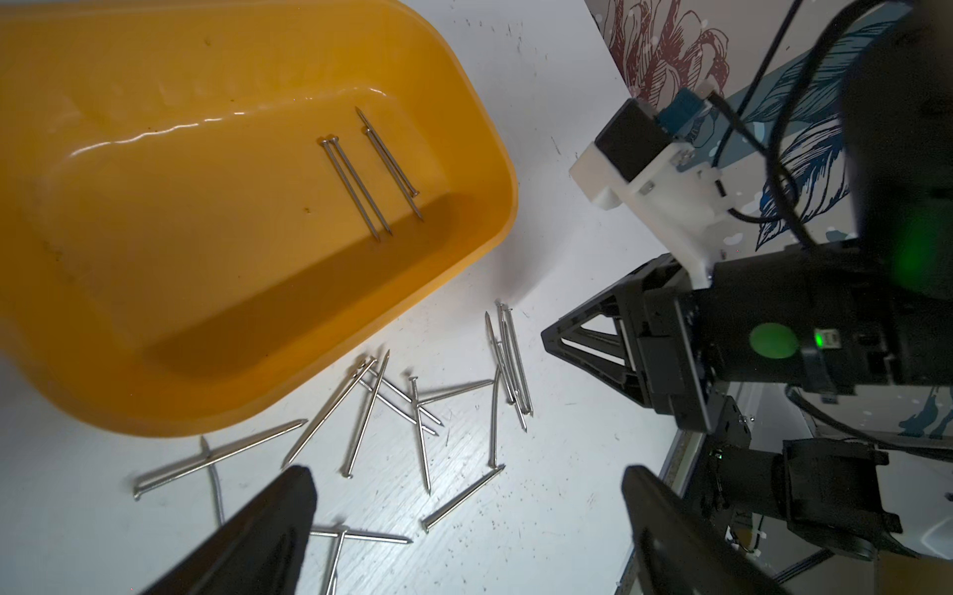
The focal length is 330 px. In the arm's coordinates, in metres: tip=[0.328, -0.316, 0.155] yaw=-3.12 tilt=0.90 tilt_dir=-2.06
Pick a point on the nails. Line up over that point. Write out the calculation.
Nails: pixel (368, 411)
Spot straight below the gripper: (355, 435)
Offset right in the picture ~ 0.006 m
Offset up in the picture ~ 0.013 m
Picture right, in the arm's axes = (cos(yaw), sin(yaw)) = (cos(-3.12), sin(-3.12)) = (-1.000, -0.022)
Picture up, in the arm's axes = (-sin(yaw), cos(yaw)) = (0.022, -1.000)
Move = offset right * picture right + offset up * picture up = 0.006 * (-1.000, -0.022) + 0.013 * (0.022, -1.000) = (-0.006, -0.013) m
Target = tip + move = (0.328, -0.316) + (-0.006, -0.013) = (0.322, -0.329) m
Distance to move = sqrt((-0.006)**2 + (-0.013)**2) = 0.014 m
Already lined up (within 0.02 m)? 0.014 < 0.02, so yes
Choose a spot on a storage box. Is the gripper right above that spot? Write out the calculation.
Storage box: pixel (155, 267)
Spot straight below the gripper: (355, 435)
Offset right in the picture ~ -0.109 m
Offset up in the picture ~ 0.082 m
Picture right, in the arm's axes = (cos(yaw), sin(yaw)) = (cos(-3.12), sin(-3.12)) = (-1.000, -0.022)
Picture up, in the arm's axes = (-sin(yaw), cos(yaw)) = (0.022, -1.000)
Move = offset right * picture right + offset up * picture up = -0.109 * (-1.000, -0.022) + 0.082 * (0.022, -1.000) = (0.111, -0.080) m
Target = tip + move = (0.328, -0.316) + (0.111, -0.080) = (0.439, -0.396) m
Distance to move = sqrt(0.111**2 + (-0.080)**2) = 0.137 m
Lined up (within 0.02 m)? 0.137 >= 0.02, so no
